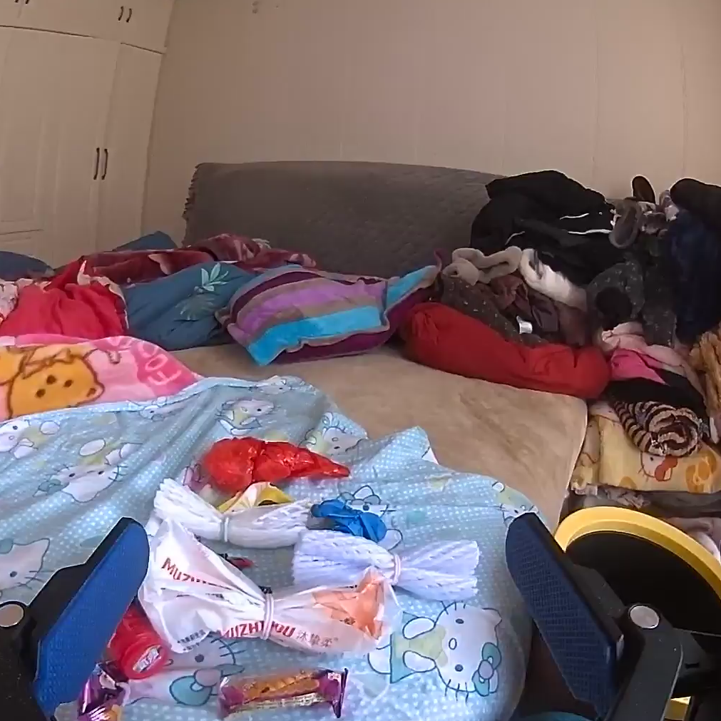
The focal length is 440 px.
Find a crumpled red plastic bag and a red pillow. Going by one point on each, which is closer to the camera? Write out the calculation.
Crumpled red plastic bag: pixel (272, 458), depth ≈ 43.1 cm
Red pillow: pixel (508, 351), depth ≈ 92.4 cm
Depths: 43.1 < 92.4
Answer: crumpled red plastic bag
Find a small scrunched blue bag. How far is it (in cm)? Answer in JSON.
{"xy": [349, 518], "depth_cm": 36.9}
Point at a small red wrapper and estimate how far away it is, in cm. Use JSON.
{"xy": [136, 650], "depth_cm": 21.9}
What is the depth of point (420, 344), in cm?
98.6
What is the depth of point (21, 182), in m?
1.937
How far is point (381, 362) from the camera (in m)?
0.983
